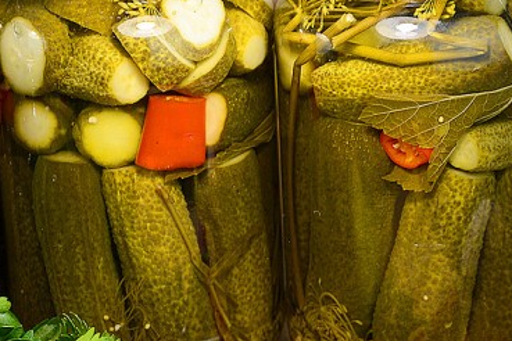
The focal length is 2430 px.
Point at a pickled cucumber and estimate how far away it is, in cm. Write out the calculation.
Position in the image: (347, 216)
Edge pixels: (344, 122), (358, 333)
Span in pixels = √((358 − 344)² + (333 − 122)²) = 211 px
Real span ≈ 8.2 cm
Distance from the camera = focal length × real span ÷ span in pixels = 2430 × 8.2 ÷ 211 = 94.4 cm
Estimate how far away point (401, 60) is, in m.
0.910
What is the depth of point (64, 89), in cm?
92.1
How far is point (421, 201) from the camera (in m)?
0.929
